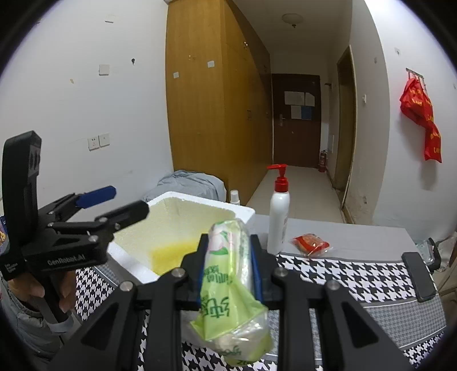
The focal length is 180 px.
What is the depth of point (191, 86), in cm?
126.8
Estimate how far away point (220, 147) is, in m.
1.420
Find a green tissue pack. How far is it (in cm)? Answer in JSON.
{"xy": [231, 285], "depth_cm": 7.4}
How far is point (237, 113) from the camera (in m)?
1.547
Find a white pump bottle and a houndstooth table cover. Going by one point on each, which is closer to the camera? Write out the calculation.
White pump bottle: at (278, 211), depth ≈ 32.5 cm
Houndstooth table cover: at (357, 274), depth ≈ 27.1 cm
Depths: 27.1 < 32.5
Answer: houndstooth table cover
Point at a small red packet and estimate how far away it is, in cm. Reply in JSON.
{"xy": [311, 244], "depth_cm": 35.6}
